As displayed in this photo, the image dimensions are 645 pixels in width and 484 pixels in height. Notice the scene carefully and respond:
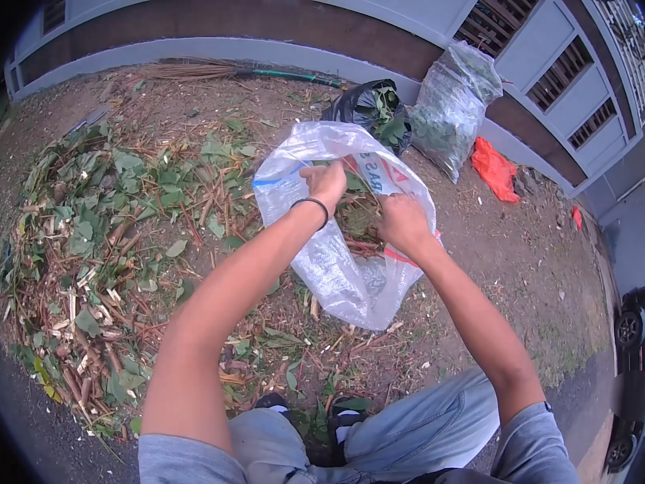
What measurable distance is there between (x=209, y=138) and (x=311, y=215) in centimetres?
78.4

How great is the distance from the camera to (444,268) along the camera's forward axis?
0.32m

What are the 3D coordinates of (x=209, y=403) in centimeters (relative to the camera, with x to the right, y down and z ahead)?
(-10.4, 14.3, 17.1)

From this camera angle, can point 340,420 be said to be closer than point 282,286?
Yes

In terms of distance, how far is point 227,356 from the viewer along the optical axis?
1.885ft

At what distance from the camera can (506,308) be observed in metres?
0.97

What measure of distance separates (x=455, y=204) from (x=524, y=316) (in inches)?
30.20

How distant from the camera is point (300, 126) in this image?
0.53m

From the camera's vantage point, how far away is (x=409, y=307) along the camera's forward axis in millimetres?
808

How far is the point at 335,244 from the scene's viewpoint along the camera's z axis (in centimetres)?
50.5

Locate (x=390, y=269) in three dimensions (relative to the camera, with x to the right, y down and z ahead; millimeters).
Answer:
(119, 47, 419)

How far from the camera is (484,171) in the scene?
55.90 inches

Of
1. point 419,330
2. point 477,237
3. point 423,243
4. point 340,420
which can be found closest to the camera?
point 423,243

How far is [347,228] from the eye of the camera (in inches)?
22.28

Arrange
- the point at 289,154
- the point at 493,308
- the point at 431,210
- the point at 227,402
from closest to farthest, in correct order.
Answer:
the point at 493,308 < the point at 431,210 < the point at 289,154 < the point at 227,402

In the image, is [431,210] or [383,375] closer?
[431,210]

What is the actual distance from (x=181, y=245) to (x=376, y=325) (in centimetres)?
56.3

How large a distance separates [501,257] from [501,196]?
0.61m

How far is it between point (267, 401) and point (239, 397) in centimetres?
7.4

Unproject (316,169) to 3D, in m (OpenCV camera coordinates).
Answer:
(-0.011, -0.121, 0.407)

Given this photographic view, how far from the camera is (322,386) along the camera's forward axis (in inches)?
24.05

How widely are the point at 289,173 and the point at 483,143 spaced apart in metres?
1.69

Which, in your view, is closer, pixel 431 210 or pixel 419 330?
pixel 431 210
